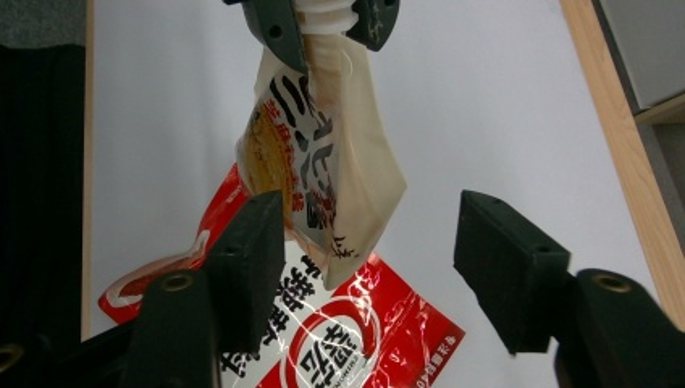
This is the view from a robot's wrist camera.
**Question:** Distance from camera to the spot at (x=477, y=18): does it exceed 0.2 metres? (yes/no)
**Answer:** yes

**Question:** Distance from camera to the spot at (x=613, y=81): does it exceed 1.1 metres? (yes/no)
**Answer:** no

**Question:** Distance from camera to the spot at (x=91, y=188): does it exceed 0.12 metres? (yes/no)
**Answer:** yes

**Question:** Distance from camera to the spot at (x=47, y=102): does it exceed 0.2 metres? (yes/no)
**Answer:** yes

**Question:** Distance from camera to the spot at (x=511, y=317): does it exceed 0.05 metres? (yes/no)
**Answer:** yes

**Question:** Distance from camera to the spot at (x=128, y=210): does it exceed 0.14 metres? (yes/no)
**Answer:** yes

